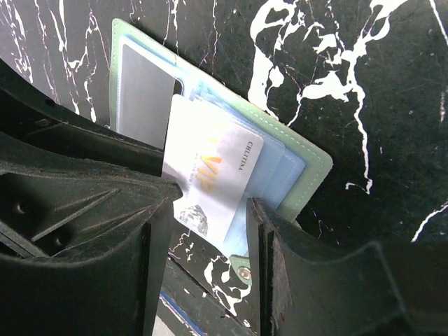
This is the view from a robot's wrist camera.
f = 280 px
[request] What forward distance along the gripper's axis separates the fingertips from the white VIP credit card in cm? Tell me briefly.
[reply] Still 1.8 cm.
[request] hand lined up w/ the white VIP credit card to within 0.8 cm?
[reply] No.
